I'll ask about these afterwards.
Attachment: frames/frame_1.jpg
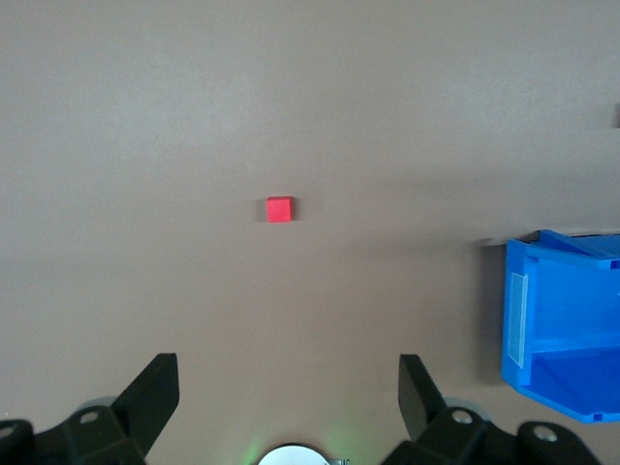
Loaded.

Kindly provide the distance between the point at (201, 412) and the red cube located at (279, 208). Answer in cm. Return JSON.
{"result_cm": 41.5}

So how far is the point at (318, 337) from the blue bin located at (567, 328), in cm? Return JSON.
{"result_cm": 42.5}

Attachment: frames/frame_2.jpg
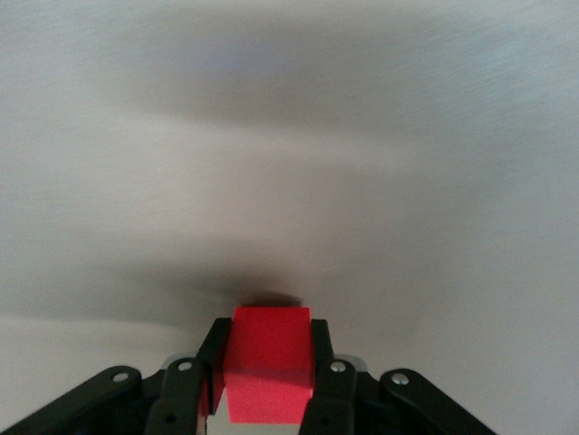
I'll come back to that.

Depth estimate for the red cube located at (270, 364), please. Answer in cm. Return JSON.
{"result_cm": 13.4}

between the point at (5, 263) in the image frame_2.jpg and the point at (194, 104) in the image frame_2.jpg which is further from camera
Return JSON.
{"result": "point at (5, 263) in the image frame_2.jpg"}

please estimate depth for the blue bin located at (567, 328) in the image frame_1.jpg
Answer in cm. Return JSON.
{"result_cm": 63.4}

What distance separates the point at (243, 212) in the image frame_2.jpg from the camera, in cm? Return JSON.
{"result_cm": 14.0}

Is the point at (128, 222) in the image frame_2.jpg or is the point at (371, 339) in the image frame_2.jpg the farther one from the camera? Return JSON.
{"result": "point at (371, 339) in the image frame_2.jpg"}

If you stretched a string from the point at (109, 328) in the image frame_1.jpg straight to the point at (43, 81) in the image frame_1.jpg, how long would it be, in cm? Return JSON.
{"result_cm": 40.8}

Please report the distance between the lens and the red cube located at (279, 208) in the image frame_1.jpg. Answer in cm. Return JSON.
{"result_cm": 56.7}

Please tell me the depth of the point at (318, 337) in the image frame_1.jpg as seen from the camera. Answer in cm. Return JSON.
{"result_cm": 64.9}

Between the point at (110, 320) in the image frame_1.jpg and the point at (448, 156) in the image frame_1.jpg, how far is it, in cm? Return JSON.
{"result_cm": 62.4}

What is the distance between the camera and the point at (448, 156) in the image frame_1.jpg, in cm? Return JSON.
{"result_cm": 57.7}

